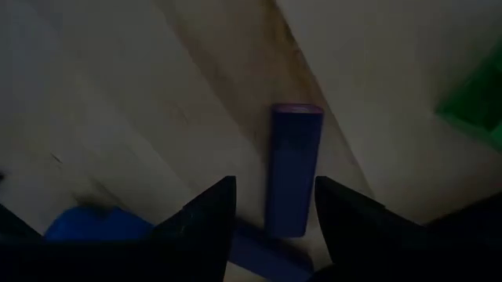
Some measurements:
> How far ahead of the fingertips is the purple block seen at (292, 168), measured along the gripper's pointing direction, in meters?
0.022 m
